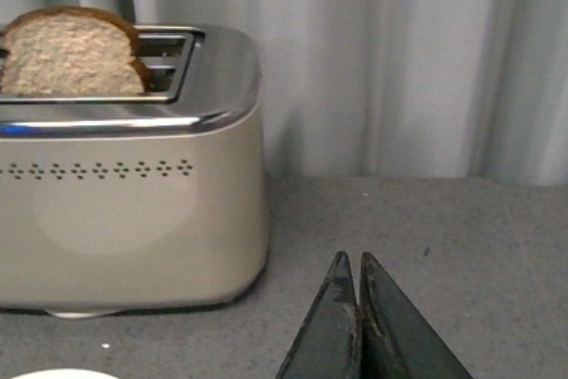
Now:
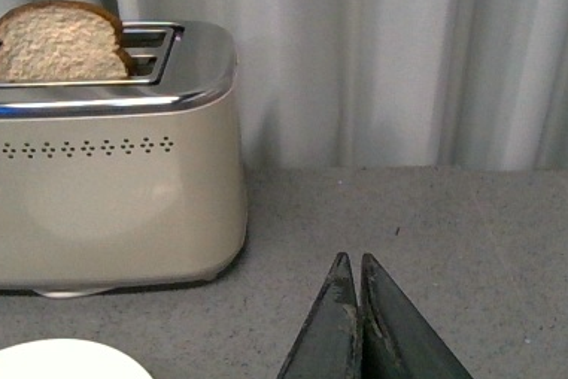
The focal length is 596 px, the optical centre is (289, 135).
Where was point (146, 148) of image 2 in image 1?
[163, 171]
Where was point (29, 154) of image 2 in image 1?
[37, 175]
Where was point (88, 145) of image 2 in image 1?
[100, 167]
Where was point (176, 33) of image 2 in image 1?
[196, 40]
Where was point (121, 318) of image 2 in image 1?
[134, 343]
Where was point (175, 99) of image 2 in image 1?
[195, 120]
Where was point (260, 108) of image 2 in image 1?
[282, 112]
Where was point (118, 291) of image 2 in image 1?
[132, 313]
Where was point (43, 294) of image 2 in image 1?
[54, 314]
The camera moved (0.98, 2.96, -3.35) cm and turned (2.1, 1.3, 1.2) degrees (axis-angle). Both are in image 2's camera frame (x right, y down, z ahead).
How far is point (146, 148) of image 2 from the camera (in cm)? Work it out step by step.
Same point in image 1: (163, 171)
Lens distortion: small
Without the rotation = (163, 171) rotated by (-2.1, -1.3, -1.2) degrees = (149, 196)
Shift in y = 196 - 148 = 48 px
Pixels from centre = 196 - 135 = 61 px
Depth = (focal length * move down - pixels from centre * move ahead) / shift = (596 * 2.96 - 61 * (-3.35)) / 48 = (1764.16 - (-204.35)) / 48 = 1968.51 / 48 = 41.0 cm
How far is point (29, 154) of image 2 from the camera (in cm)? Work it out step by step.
Same point in image 1: (37, 175)
Lens distortion: small
Without the rotation = (37, 175) rotated by (-2.1, -1.3, -1.2) degrees = (21, 203)
Shift in y = 203 - 154 = 49 px
Pixels from centre = 203 - 135 = 68 px
Depth = (focal length * move down - pixels from centre * move ahead) / shift = (596 * 2.96 - 68 * (-3.35)) / 49 = (1764.16 - (-227.8)) / 49 = 1991.96 / 49 = 40.7 cm
